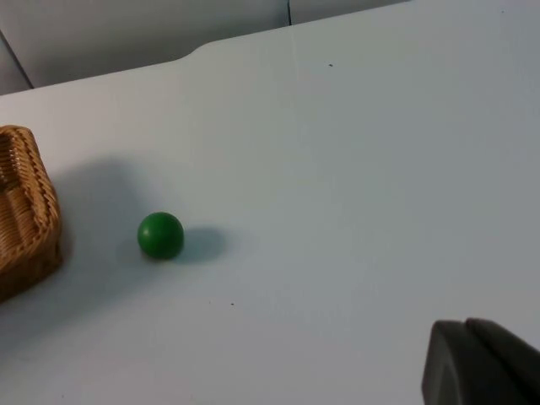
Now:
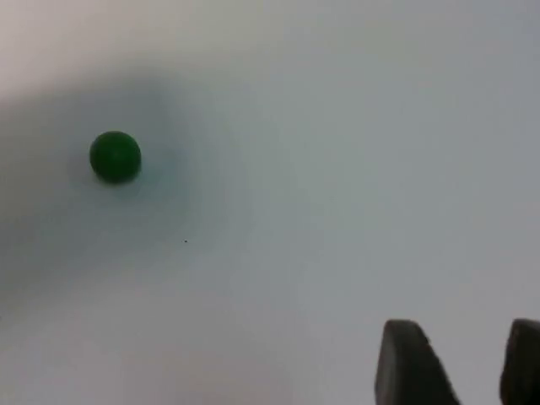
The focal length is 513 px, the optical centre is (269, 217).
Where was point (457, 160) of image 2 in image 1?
[480, 197]
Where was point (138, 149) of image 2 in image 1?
[180, 225]
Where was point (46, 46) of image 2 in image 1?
[93, 158]
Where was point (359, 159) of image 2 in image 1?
[385, 208]
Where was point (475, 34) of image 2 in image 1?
[473, 91]
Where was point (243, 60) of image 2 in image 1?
[265, 143]
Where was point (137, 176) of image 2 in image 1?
[182, 251]
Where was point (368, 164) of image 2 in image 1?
[394, 212]
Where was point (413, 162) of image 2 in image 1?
[437, 204]
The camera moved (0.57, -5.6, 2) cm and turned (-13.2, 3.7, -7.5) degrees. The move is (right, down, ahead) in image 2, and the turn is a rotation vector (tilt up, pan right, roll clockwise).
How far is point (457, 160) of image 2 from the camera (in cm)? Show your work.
Match in image 1: (480, 197)
Lens distortion: small
Corrected for the turn = (480, 197) rotated by (13.2, -3.7, 7.5) degrees = (456, 104)
Shift in y = 104 - 160 = -56 px
Pixels from centre = 104 - 217 = -113 px
Depth = (focal length · move down - pixels from centre · move ahead) / shift = (513 · (-5.6) - (-113) · 2) / (-56) = (-2872.8 - (-226)) / (-56) = -2646.8 / (-56) = 47.3 cm
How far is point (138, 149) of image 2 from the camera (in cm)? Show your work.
Match in image 1: (180, 225)
Lens distortion: small
Corrected for the turn = (180, 225) rotated by (13.2, -3.7, 7.5) degrees = (150, 90)
Shift in y = 90 - 149 = -59 px
Pixels from centre = 90 - 217 = -127 px
Depth = (focal length · move down - pixels from centre · move ahead) / shift = (513 · (-5.6) - (-127) · 2) / (-59) = (-2872.8 - (-254)) / (-59) = -2618.8 / (-59) = 44.4 cm
